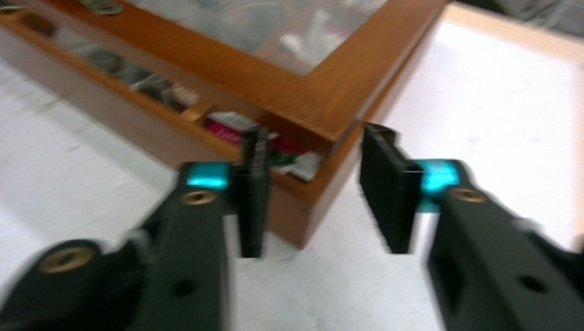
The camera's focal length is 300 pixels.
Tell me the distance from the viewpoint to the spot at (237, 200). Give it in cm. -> 8.3 cm
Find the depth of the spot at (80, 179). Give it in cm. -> 16.4 cm
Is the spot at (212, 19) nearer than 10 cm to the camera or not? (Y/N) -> N
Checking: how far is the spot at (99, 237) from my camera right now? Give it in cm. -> 14.7 cm
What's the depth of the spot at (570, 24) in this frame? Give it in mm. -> 1617 mm
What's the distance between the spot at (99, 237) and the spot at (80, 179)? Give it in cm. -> 3.9 cm
